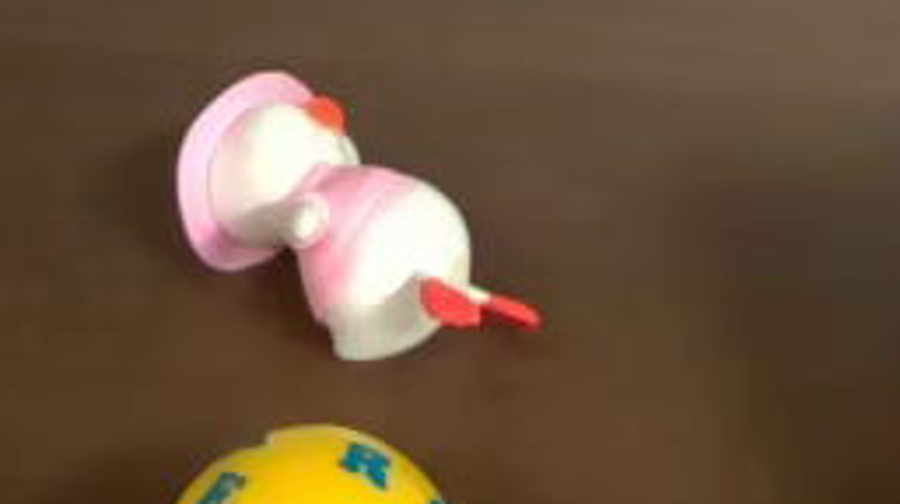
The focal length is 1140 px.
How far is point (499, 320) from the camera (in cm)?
36.4
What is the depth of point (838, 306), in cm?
38.1
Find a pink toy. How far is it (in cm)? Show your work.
Pixel: (281, 187)
Edge pixels: (198, 122), (436, 323)
Size in pixels = √((436 − 198)² + (323 − 122)²) = 312 px
Physical size ≈ 9.9 cm
Distance = focal length × physical size / size in pixels = 1140 × 9.9 / 312 = 36.2 cm
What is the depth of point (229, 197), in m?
0.36
